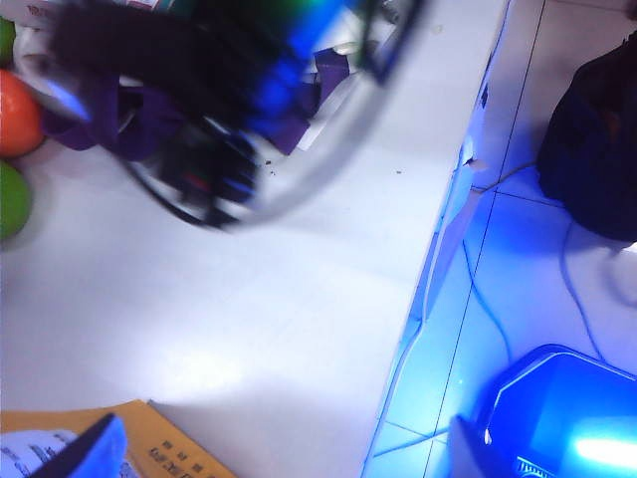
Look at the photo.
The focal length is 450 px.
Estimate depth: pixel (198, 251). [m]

0.382 metres

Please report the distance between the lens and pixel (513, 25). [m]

1.267 metres

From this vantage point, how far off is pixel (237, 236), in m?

0.381 metres

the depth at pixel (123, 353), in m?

0.365 metres

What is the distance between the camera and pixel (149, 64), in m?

0.225 metres

